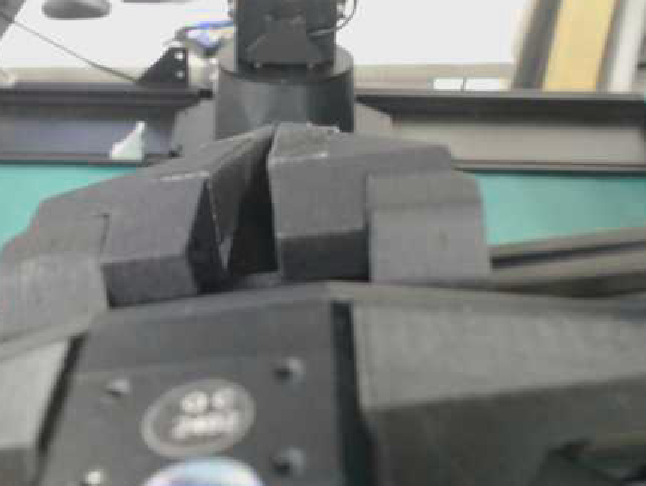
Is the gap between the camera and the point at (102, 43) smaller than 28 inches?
no
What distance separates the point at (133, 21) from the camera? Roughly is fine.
42 inches
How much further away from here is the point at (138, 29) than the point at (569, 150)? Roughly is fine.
11 inches
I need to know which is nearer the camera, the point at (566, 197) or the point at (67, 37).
the point at (566, 197)
